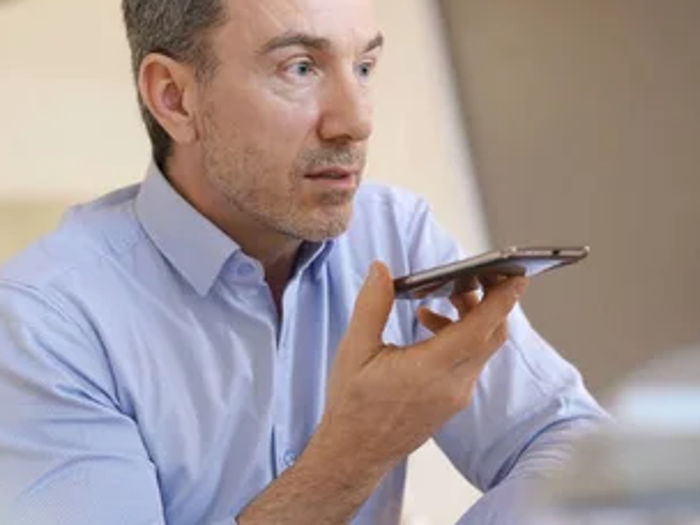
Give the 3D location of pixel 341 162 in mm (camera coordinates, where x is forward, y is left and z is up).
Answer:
(1646, 8, 105)

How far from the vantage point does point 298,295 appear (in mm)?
1660

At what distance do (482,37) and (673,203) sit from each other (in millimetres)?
532

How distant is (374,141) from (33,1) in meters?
3.54

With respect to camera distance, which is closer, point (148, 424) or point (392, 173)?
point (148, 424)

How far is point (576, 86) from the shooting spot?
2.88 metres

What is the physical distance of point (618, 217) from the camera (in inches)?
111

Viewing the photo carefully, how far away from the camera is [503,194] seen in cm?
298

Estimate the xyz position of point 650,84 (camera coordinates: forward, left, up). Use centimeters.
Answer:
(279, -53, 32)

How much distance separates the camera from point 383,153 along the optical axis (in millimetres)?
3247

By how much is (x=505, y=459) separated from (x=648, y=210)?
1.25 metres

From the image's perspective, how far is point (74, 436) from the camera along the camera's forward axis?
1.35 metres

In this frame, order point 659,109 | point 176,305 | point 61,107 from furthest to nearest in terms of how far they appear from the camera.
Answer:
1. point 61,107
2. point 659,109
3. point 176,305

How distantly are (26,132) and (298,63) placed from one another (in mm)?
6007

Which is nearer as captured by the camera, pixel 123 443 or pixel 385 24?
pixel 123 443

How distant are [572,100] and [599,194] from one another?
18cm

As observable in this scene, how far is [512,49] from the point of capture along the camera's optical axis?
298cm

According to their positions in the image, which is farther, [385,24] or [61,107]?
[61,107]

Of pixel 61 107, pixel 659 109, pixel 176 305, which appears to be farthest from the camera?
pixel 61 107

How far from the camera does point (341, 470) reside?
1.30 metres

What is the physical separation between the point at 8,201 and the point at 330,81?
603 centimetres

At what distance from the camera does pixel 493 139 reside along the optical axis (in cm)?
301

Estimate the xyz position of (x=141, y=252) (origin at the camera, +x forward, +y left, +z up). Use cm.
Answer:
(157, 21, 1)
